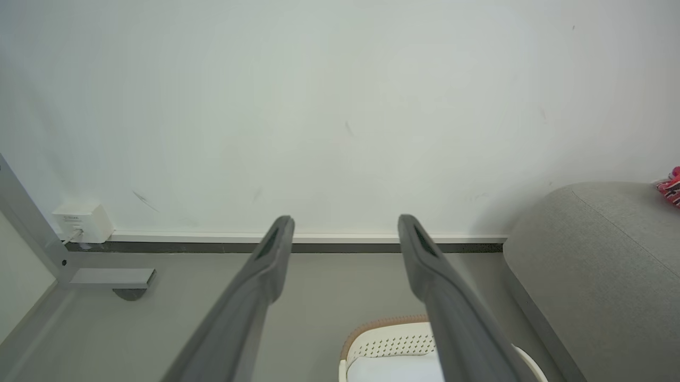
What's the camera's distance to point (224, 86)? No need to be exact. Say it as you would aloud.
Forty-eight centimetres.

Which of these is closer to the viewer: point (377, 227) or point (395, 150)?
Point (395, 150).

Say the depth of point (371, 317). No need to be exact. Say it as you would aloud.
Sixty-one centimetres.

How far does the camera sit from point (604, 222)? No need to be exact. Say it as you would aloud.
Forty-five centimetres.

Compute the depth of point (109, 357) in camera coordinates. No need to be exact. Say it as you would aloud.
Forty-nine centimetres.

Depth reading at point (555, 62)? No need to be exact. Say it as you would aloud.
Fifty centimetres.

